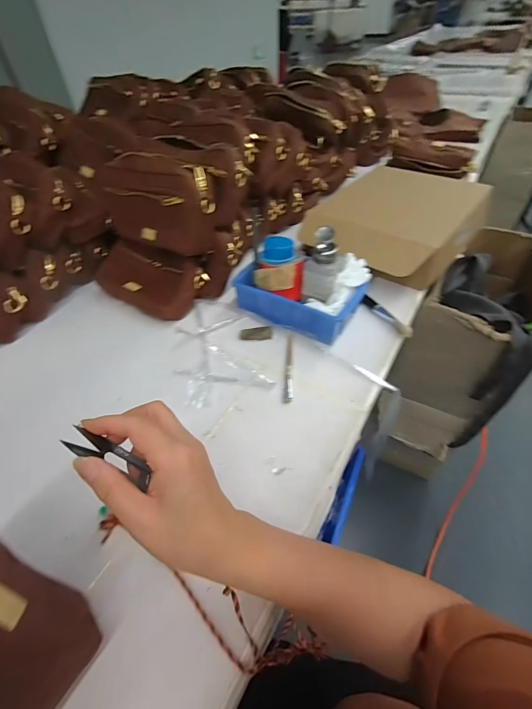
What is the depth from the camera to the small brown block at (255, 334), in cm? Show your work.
Edge pixels: (238, 337), (272, 332)
Actual size across the line of sight ≈ 5.6 cm
Apparent size = √((272 − 238)² + (337 − 332)²) = 34 px
Focal length ≈ 320 px
Distance = focal length × actual size ÷ apparent size = 320 × 5.6 ÷ 34 = 52.7 cm
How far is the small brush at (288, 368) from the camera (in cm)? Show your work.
Edge pixels: (288, 334), (287, 403)
Actual size across the line of sight ≈ 10.3 cm
Apparent size = √((288 − 287)² + (403 − 334)²) = 69 px
Distance = focal length × actual size ÷ apparent size = 320 × 10.3 ÷ 69 = 47.8 cm
